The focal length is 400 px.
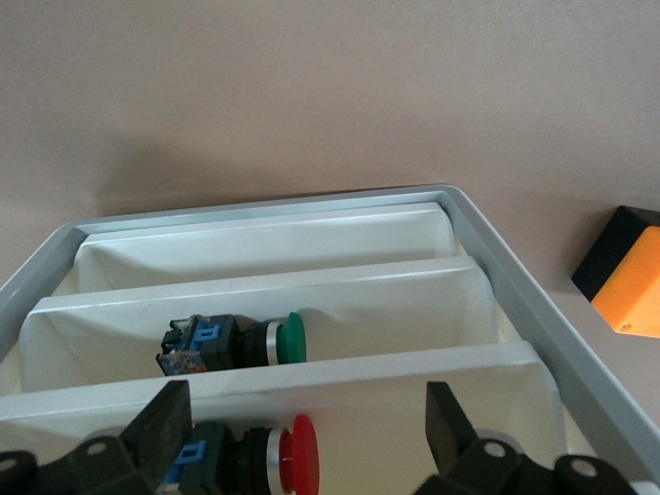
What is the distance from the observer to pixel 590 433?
0.481 ft

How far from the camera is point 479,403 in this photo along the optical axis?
0.590 feet

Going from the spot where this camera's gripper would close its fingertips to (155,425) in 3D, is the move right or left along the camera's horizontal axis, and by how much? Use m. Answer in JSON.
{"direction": "left", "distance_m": 0.044}

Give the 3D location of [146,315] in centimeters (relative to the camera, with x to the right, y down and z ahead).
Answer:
(-10.6, 3.6, 22.6)

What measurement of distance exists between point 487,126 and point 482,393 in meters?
0.179

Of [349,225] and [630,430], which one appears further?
[349,225]

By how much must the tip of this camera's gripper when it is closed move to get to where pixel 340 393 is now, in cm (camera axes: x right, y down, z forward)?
(1.4, -0.2, 0.6)

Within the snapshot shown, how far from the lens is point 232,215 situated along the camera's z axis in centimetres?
27.9

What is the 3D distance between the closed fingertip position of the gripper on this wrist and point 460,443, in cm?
6.9

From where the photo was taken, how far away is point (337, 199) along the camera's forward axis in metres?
0.281

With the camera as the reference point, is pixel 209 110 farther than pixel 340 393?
Yes

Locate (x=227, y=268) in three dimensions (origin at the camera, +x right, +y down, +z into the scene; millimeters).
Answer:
(-77, 12, 292)

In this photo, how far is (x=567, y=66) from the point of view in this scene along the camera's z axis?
0.821 ft

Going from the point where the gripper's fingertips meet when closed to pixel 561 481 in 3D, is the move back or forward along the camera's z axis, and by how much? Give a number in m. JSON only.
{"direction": "back", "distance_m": 0.070}

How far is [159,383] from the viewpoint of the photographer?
168mm

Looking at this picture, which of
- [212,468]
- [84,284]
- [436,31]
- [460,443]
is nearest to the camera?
[460,443]

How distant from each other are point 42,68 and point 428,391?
0.278 meters

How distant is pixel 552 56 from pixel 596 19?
0.028m

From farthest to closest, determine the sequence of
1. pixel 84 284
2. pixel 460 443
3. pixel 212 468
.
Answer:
pixel 84 284
pixel 212 468
pixel 460 443

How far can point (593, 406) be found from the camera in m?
0.145

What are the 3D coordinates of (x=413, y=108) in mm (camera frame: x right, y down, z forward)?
(52, -94, 261)

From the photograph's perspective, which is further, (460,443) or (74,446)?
(74,446)

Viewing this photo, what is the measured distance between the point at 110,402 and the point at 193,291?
7.3 cm

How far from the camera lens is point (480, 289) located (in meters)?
0.222

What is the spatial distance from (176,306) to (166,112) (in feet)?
0.411

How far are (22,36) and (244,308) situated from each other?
0.201m

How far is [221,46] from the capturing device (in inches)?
9.25
